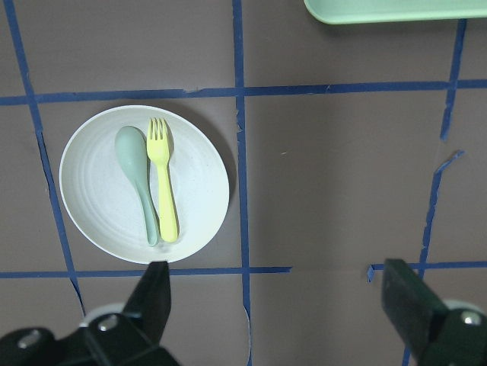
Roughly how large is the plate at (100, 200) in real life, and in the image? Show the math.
Real span ~ 19.4 cm
Edges: (60, 184), (228, 184)
Span in pixels = 228 - 60 = 168 px
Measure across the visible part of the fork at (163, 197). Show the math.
Real span ~ 15.3 cm
Edges: (154, 118), (168, 242)
Span in pixels = sqrt((168 - 154)**2 + (242 - 118)**2) = 125 px
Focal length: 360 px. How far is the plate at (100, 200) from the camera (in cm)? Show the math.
Depth = focal length * real span / span in pixels = 360 * 19.4 / 168 = 41.6 cm
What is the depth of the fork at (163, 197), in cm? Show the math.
Depth = focal length * real span / span in pixels = 360 * 15.3 / 125 = 44.1 cm
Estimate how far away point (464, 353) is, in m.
0.082
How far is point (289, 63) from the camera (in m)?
0.389
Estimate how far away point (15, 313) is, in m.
0.510
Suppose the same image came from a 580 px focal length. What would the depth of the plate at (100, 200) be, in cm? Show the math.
Depth = focal length * real span / span in pixels = 580 * 19.4 / 168 = 67.0 cm
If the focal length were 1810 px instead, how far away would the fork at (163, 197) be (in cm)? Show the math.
Depth = focal length * real span / span in pixels = 1810 * 15.3 / 125 = 221.5 cm
